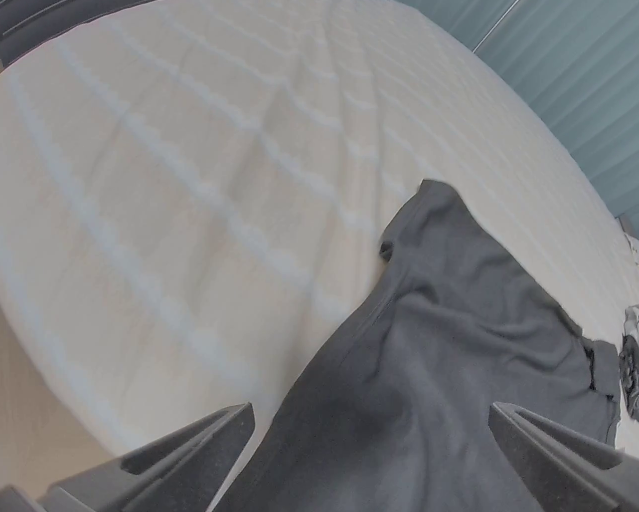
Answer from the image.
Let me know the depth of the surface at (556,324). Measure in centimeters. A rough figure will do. About 25cm
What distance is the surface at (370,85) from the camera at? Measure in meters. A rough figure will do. About 0.34m
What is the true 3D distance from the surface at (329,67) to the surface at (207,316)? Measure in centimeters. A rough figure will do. About 35cm
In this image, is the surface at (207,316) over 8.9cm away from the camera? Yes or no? Yes
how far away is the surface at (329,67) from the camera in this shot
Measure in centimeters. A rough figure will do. About 32cm
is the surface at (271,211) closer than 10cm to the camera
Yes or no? No
